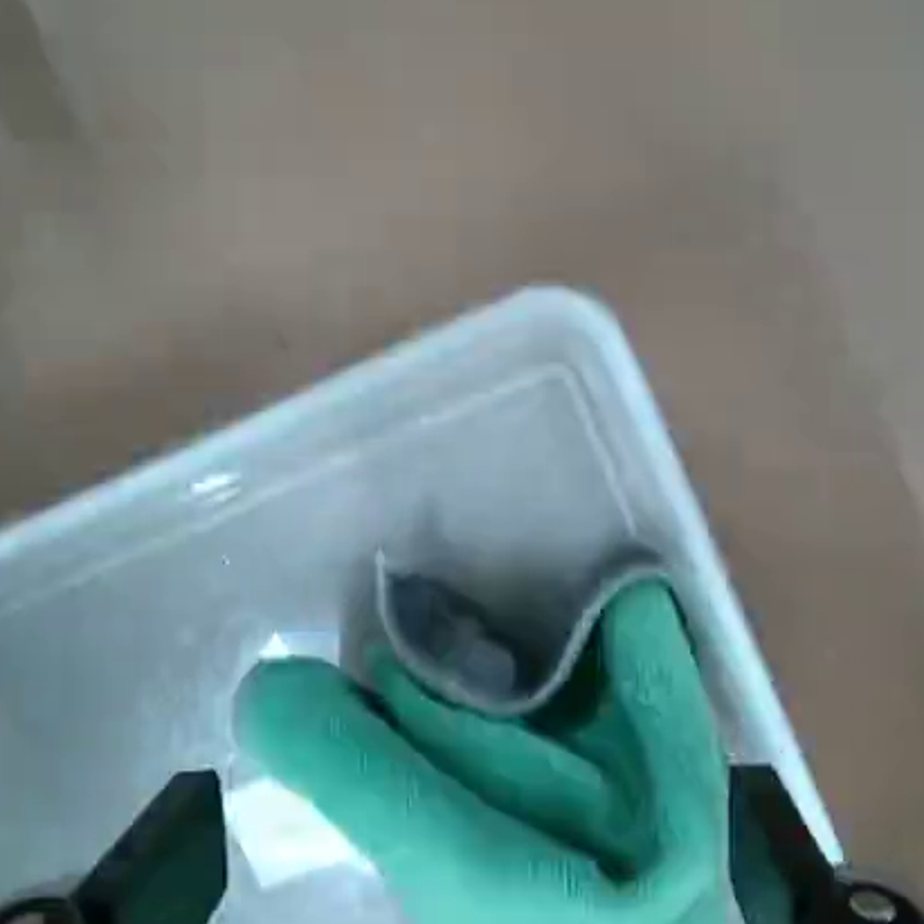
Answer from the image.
Relative to the gripper, where exactly is the green cloth near (x=560, y=830): left/right, above/below, ahead/behind in m? Positive means right and down and forward. Answer: (+0.015, +0.036, +0.045)
